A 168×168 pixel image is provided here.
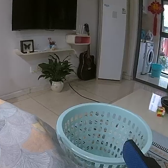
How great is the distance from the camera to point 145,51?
3.426 meters

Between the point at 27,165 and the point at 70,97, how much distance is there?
187.1 centimetres

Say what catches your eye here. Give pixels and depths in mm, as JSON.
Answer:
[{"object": "basket", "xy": [102, 137], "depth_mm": 540}]

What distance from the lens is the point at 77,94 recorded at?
7.086ft

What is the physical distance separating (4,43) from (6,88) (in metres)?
0.583

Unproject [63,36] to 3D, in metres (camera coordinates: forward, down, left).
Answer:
(2.253, -0.744, 0.299)

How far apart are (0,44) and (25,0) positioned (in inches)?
24.92

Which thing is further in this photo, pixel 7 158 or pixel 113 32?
pixel 113 32

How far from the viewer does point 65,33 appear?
2269mm

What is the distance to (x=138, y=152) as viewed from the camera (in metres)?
0.083

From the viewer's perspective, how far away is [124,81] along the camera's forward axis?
2.931m

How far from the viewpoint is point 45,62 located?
83.65 inches

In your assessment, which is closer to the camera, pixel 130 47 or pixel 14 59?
pixel 14 59

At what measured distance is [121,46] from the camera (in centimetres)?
262.2

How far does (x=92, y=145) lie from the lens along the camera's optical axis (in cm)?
54.2

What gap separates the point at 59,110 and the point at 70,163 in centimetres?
154.1

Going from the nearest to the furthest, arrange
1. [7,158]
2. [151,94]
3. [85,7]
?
[7,158] < [151,94] < [85,7]

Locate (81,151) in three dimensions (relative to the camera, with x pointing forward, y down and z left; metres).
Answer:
(0.296, 0.141, 0.003)
